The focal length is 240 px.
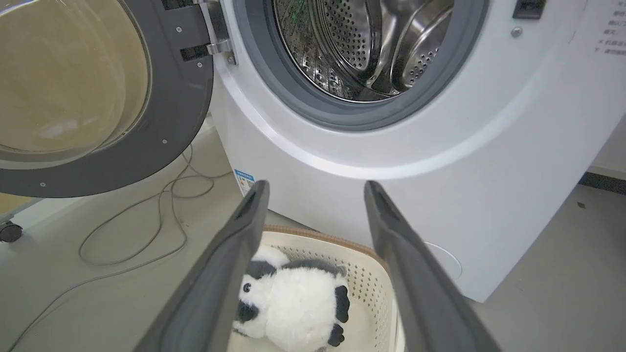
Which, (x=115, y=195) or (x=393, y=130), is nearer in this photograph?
(x=393, y=130)

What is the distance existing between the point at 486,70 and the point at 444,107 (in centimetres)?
5.7

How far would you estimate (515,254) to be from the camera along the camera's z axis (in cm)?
32.8

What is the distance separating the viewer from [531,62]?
0.721 feet

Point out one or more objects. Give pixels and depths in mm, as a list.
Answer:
- steel drum (362, 44): 658 mm

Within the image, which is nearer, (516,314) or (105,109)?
(105,109)

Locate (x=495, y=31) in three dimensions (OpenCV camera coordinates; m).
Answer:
(0.177, -0.137, 0.223)

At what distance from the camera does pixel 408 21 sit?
566 mm

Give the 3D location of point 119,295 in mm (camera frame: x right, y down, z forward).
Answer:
(-443, 282, 533)

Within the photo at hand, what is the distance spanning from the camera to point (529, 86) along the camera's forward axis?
22.9cm

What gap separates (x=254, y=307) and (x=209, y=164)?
0.685m

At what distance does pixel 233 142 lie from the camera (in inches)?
21.65

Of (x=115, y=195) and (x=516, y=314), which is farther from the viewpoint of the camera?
(x=115, y=195)

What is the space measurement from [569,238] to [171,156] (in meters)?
0.894

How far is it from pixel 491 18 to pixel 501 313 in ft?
1.631

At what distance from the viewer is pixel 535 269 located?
19.24 inches

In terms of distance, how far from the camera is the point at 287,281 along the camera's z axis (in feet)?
1.269

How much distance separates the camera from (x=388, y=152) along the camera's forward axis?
1.197 ft
